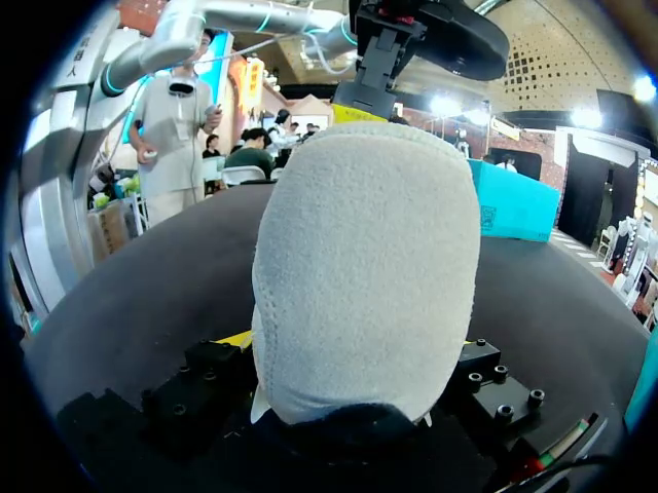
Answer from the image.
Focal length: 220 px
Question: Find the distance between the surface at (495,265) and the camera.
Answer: Approx. 25.2 cm

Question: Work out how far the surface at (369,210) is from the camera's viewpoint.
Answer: Approx. 5.2 cm

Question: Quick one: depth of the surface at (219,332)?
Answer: Approx. 13.4 cm

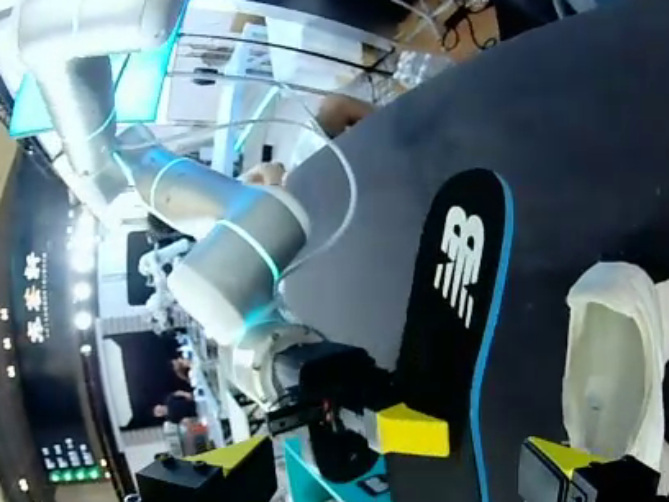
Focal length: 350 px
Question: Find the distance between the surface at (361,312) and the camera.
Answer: Approx. 63.4 cm

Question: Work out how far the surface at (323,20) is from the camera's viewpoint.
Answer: Approx. 159.6 cm

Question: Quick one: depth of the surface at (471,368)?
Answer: Approx. 14.3 cm

